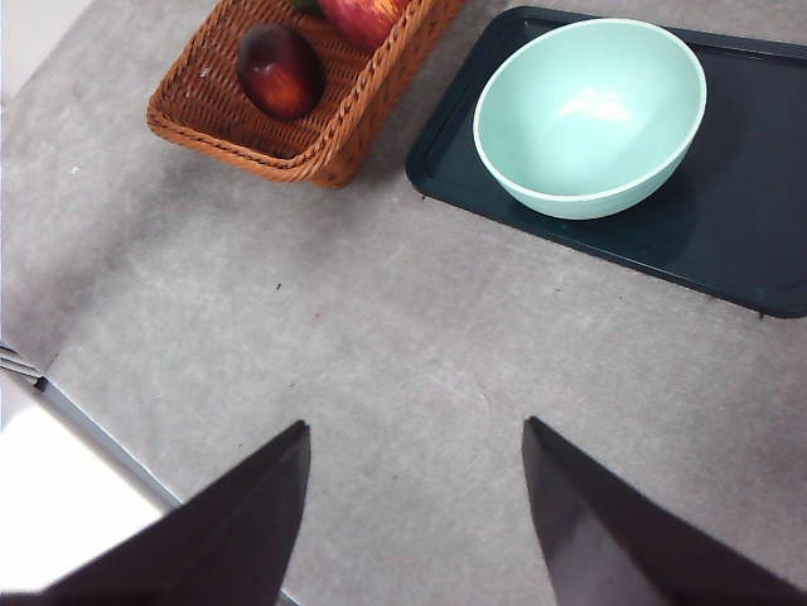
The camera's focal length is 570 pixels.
**In the wrist view, how should the gripper be shifted to sit in line with the plum seen at (280,70)? Use a full sentence.**
To aim the arm at the plum seen at (280,70), jog it 9.6 cm left and 7.9 cm up.

**What is the projected distance from the fingertips to the plum seen at (280,70) along the approach direction? Use a full sentence.**
The approach depth from the fingertips to the plum seen at (280,70) is about 34.0 cm.

